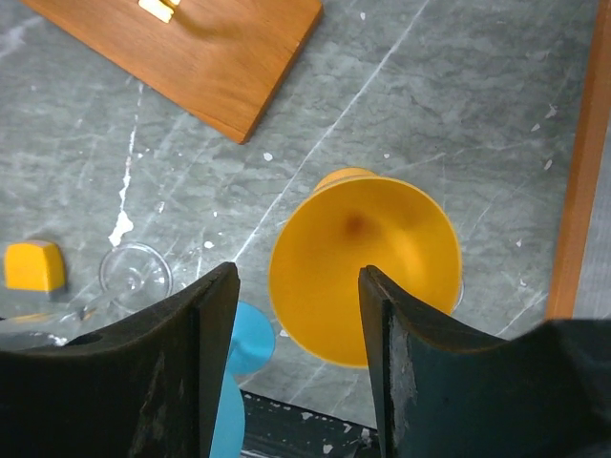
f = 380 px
depth to the spot at (x=353, y=70) ... 294 mm
foreground pick, the spot at (x=50, y=178) vs the spot at (x=385, y=420) ... the spot at (x=385, y=420)
the spot at (x=31, y=45) observed depth ... 308 mm
farther from camera (the spot at (x=301, y=365) vs the spot at (x=162, y=81)) ... the spot at (x=301, y=365)
camera-to-spot at (x=162, y=361) distance ... 78 mm
3D distance between the spot at (x=385, y=420) and the spot at (x=353, y=70) ... 261 mm
